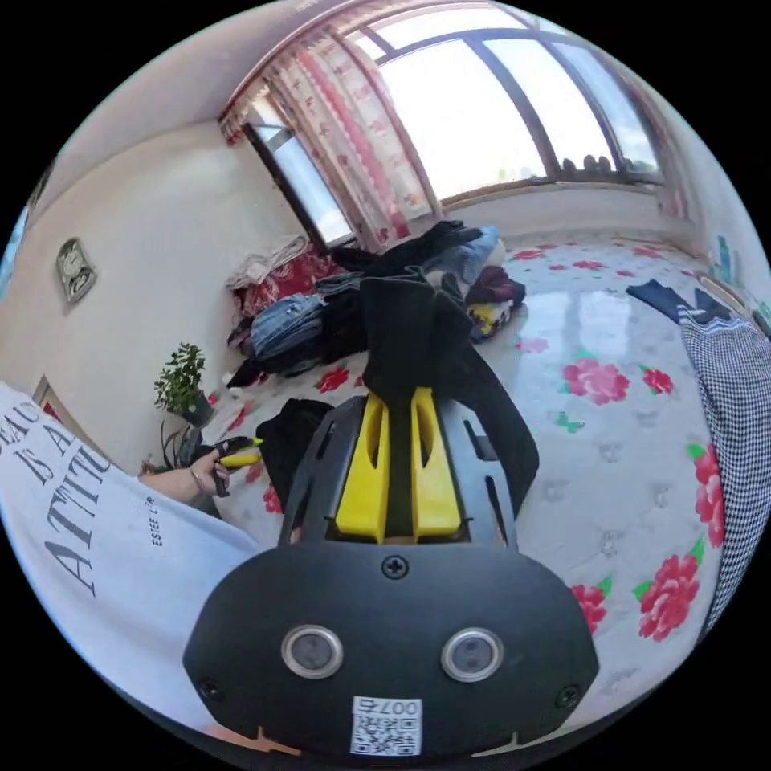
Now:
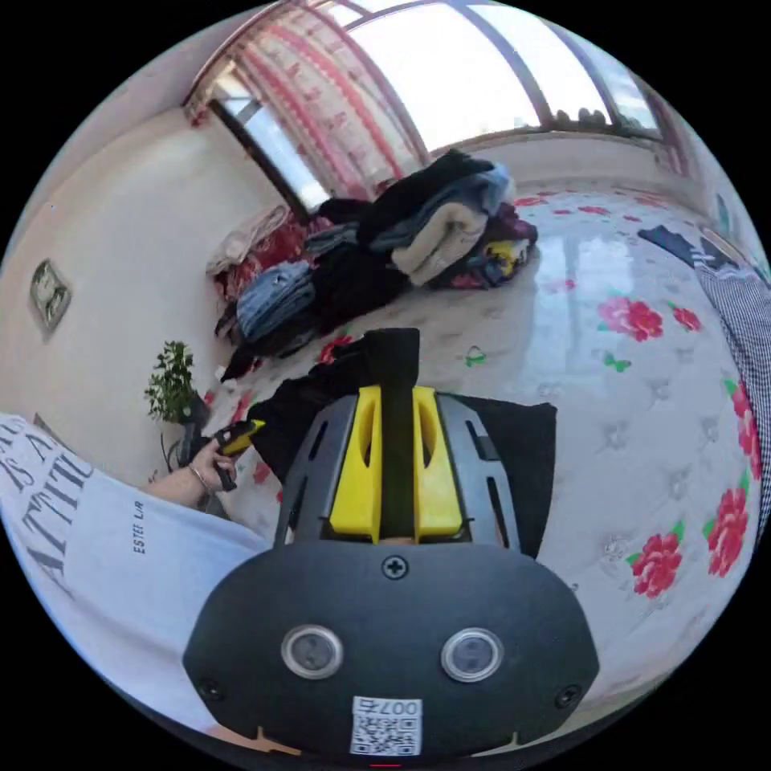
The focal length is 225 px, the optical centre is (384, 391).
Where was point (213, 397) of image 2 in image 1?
[217, 398]
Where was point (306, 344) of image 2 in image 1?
[309, 369]
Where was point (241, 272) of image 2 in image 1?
[259, 292]
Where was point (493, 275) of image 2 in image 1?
[475, 333]
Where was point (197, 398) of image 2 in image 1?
[202, 398]
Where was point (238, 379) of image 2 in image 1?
[243, 388]
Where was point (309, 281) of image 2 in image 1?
[318, 316]
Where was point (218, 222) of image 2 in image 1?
[245, 238]
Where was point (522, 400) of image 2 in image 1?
hidden
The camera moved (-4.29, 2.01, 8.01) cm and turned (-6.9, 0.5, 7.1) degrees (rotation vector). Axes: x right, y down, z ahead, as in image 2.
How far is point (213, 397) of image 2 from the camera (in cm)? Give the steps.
In image 1: (217, 398)
Lens distortion: too large to triangulate
Depth by eye ≈ 121.1 cm
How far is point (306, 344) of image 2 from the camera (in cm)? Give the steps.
In image 1: (309, 369)
Lens distortion: small
With the camera's turn undone = (309, 369) rotated by (6.9, -0.5, -7.1) degrees = (302, 351)
Shift in y = 351 − 344 = 7 px, too small to triangulate
Depth by eye ≈ 80.3 cm
